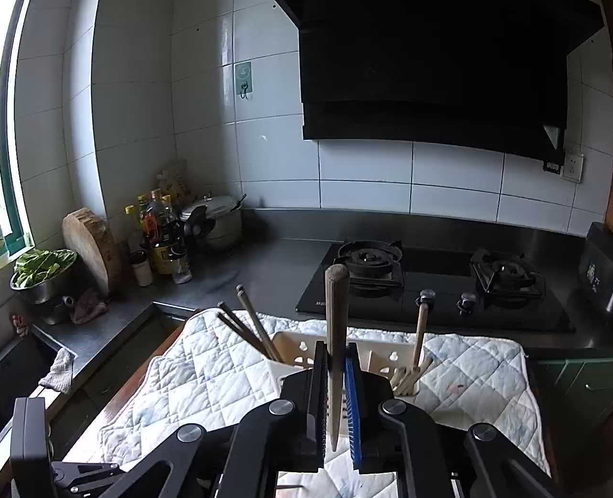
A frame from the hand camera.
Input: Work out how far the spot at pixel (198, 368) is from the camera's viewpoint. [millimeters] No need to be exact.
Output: approximately 517 mm
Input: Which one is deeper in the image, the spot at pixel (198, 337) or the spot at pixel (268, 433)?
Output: the spot at pixel (198, 337)
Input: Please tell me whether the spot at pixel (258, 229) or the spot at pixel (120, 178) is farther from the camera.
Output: the spot at pixel (258, 229)
